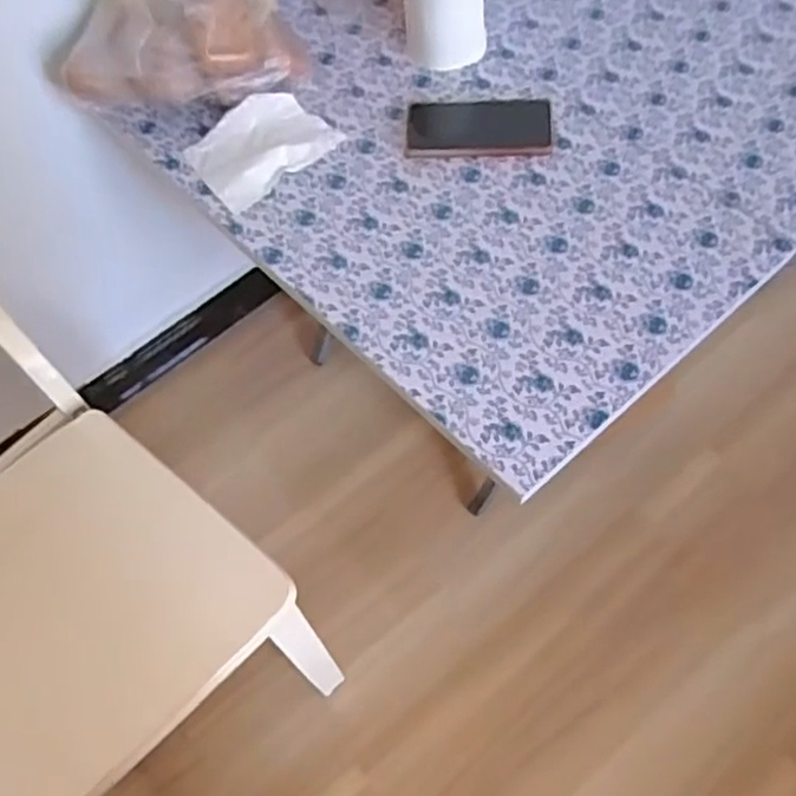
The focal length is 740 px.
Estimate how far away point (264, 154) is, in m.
0.825
